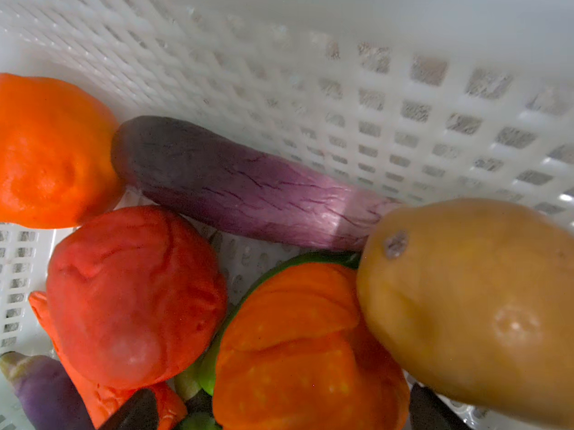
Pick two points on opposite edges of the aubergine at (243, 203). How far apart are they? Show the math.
Real size ≈ 3.5 cm
Opposite edges: (233, 233), (263, 152)
Apparent size = √((263 - 233)² + (233 - 152)²) = 86 px
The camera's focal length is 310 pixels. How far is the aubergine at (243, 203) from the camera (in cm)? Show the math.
Distance from the camera = focal length × real size / apparent size = 310 × 3.5 / 86 = 12.6 cm
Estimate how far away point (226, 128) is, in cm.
13.6
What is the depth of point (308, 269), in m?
0.11
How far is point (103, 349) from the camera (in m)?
0.12
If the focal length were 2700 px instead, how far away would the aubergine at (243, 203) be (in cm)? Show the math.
Distance from the camera = focal length × real size / apparent size = 2700 × 3.5 / 86 = 109.9 cm
